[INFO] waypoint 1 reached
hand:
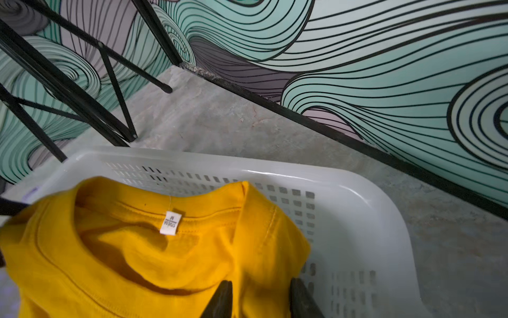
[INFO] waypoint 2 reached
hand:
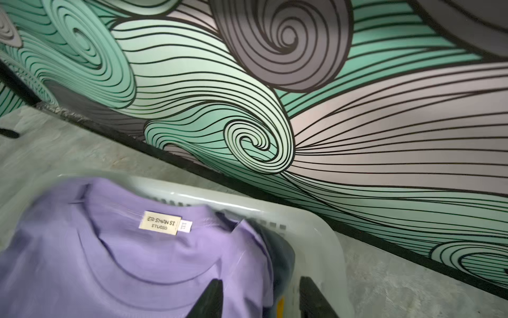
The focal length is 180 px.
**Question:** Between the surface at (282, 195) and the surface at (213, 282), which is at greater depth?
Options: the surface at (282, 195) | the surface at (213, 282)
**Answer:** the surface at (282, 195)

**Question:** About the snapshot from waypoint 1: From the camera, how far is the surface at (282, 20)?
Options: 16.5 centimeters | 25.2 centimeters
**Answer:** 25.2 centimeters

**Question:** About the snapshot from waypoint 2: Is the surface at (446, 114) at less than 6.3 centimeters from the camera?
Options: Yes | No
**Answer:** No

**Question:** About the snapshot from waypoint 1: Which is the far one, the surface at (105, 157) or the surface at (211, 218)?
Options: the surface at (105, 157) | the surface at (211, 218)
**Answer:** the surface at (105, 157)

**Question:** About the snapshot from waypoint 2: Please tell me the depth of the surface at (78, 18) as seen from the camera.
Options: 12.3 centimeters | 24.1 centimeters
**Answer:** 24.1 centimeters

